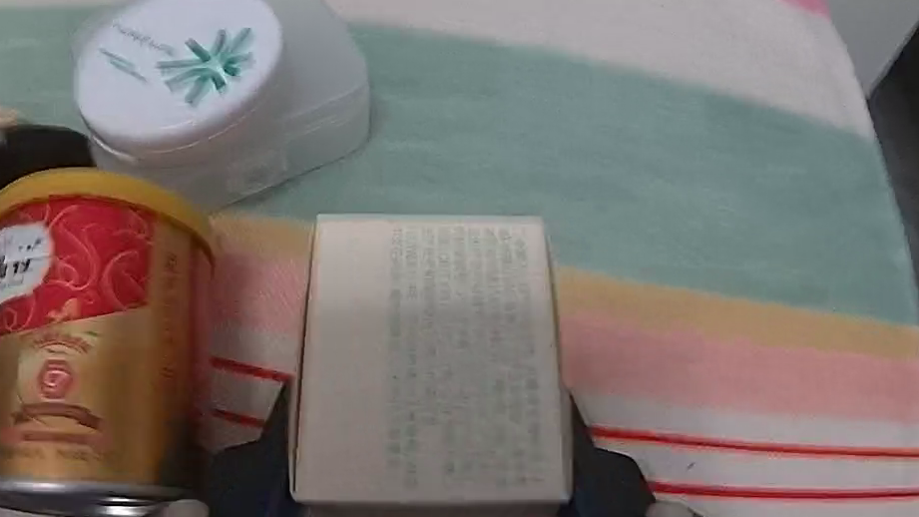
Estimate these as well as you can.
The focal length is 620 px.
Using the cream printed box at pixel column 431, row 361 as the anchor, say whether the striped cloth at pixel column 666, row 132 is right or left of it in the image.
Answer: right
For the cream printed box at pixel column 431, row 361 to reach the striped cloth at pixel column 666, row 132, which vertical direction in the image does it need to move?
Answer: up
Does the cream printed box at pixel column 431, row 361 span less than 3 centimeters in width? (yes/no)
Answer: No
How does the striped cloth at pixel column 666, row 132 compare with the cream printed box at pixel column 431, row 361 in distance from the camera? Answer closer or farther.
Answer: farther
